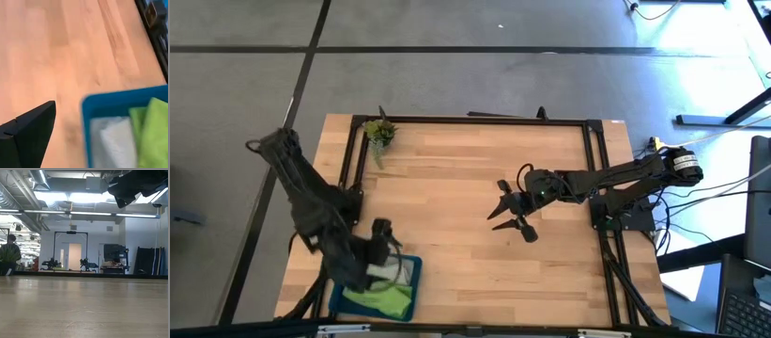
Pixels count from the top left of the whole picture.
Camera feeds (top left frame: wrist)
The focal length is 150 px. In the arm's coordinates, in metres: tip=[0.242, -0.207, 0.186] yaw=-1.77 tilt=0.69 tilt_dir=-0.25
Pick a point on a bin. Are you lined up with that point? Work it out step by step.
Bin: pixel (129, 94)
Going straight down, the gripper lands at: (105, 127)
Error right in the image ≈ 0.048 m
Error up in the image ≈ 0.063 m
Image right, in the arm's axes = (cos(yaw), sin(yaw)) = (cos(-1.77), sin(-1.77)) = (-0.198, -0.980)
Image up, in the arm's axes = (-sin(yaw), cos(yaw)) = (0.980, -0.198)
Move = error right × image right + error up × image up = 0.048 × (-0.198, -0.980) + 0.063 × (0.980, -0.198) = (0.052, -0.060) m
New position = tip + move = (0.242, -0.207) + (0.052, -0.060) = (0.294, -0.267) m
Distance to move = √(0.052² + (-0.060)²) = 0.079 m
Lined up (within 0.02 m)? 0.079 ≥ 0.02, so no
